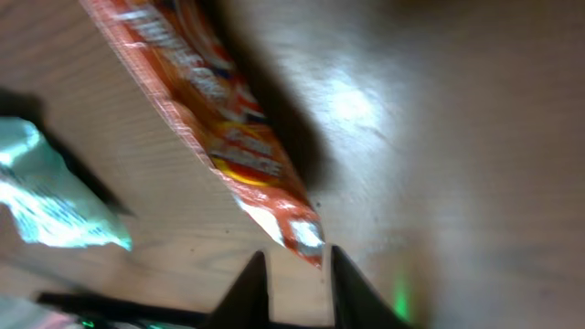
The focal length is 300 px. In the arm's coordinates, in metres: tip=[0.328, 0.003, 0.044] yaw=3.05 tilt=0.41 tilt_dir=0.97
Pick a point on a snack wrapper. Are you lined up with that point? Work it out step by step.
Snack wrapper: pixel (157, 31)
Spot straight below the gripper: (308, 189)
Error right in the image ≈ -0.047 m
Error up in the image ≈ 0.058 m
Image right, in the arm's axes = (cos(yaw), sin(yaw)) = (cos(3.05), sin(3.05)) = (-0.996, 0.091)
Image up, in the arm's axes = (-sin(yaw), cos(yaw)) = (-0.091, -0.996)
Move = error right × image right + error up × image up = -0.047 × (-0.996, 0.091) + 0.058 × (-0.091, -0.996) = (0.042, -0.062) m
New position = tip + move = (0.328, 0.003) + (0.042, -0.062) = (0.370, -0.059) m
Length of the move = √(0.042² + (-0.062)²) = 0.075 m
Lined up (within 0.02 m)? 0.075 ≥ 0.02, so no
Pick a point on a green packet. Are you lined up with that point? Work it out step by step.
Green packet: pixel (64, 218)
Spot straight below the gripper: (308, 189)
Error right in the image ≈ -0.149 m
Error up in the image ≈ -0.061 m
Image right, in the arm's axes = (cos(yaw), sin(yaw)) = (cos(3.05), sin(3.05)) = (-0.996, 0.091)
Image up, in the arm's axes = (-sin(yaw), cos(yaw)) = (-0.091, -0.996)
Move = error right × image right + error up × image up = -0.149 × (-0.996, 0.091) + (-0.061) × (-0.091, -0.996) = (0.154, 0.047) m
New position = tip + move = (0.328, 0.003) + (0.154, 0.047) = (0.482, 0.050) m
Length of the move = √(0.154² + 0.047²) = 0.161 m
Lined up (within 0.02 m)? 0.161 ≥ 0.02, so no
